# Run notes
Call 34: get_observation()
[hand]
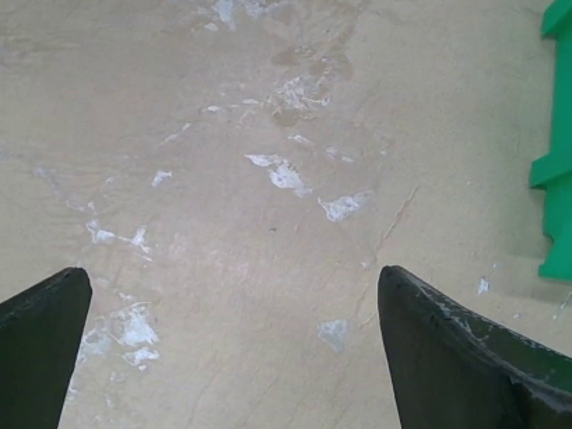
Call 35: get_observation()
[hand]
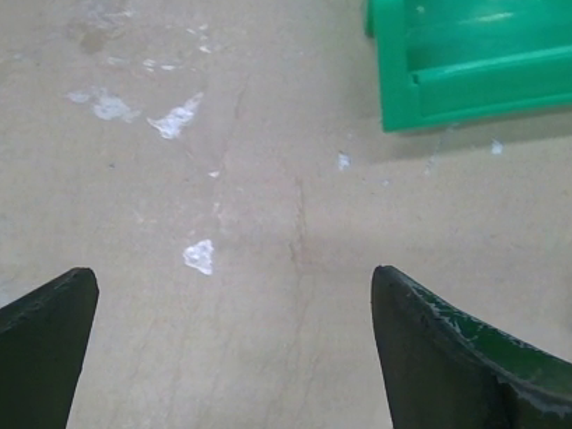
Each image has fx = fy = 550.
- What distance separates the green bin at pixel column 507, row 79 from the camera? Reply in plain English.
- The distance from the camera to the green bin at pixel column 507, row 79 is 0.214 metres.
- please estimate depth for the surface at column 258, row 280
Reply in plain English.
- In this image, the depth of the surface at column 258, row 280 is roughly 0.270 metres.
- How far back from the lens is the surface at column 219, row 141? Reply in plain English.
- From where the picture was taken, the surface at column 219, row 141 is about 0.271 metres away.
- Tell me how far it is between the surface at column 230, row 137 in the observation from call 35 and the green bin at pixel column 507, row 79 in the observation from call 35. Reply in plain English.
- The Euclidean distance from the surface at column 230, row 137 in the observation from call 35 to the green bin at pixel column 507, row 79 in the observation from call 35 measures 0.129 metres.
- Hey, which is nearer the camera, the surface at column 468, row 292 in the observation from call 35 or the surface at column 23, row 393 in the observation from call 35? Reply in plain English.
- Of the surface at column 468, row 292 in the observation from call 35 and the surface at column 23, row 393 in the observation from call 35, the camera is closer to the surface at column 23, row 393 in the observation from call 35.
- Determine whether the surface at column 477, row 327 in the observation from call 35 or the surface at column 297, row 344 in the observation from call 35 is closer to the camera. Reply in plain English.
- Comparing the surface at column 477, row 327 in the observation from call 35 with the surface at column 297, row 344 in the observation from call 35, the nearer to the camera is the surface at column 477, row 327 in the observation from call 35.
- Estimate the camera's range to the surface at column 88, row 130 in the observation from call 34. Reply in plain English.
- The z-distance from the camera to the surface at column 88, row 130 in the observation from call 34 is 0.326 metres.
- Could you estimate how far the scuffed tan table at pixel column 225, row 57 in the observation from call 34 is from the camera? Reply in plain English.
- The scuffed tan table at pixel column 225, row 57 in the observation from call 34 sits 0.327 metres from the camera.
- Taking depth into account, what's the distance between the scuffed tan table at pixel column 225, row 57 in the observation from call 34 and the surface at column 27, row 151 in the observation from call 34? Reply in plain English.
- The scuffed tan table at pixel column 225, row 57 in the observation from call 34 and the surface at column 27, row 151 in the observation from call 34 are 0.136 metres apart.
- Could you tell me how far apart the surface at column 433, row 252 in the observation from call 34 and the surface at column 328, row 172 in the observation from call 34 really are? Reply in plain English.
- The Euclidean distance from the surface at column 433, row 252 in the observation from call 34 to the surface at column 328, row 172 in the observation from call 34 measures 0.073 metres.
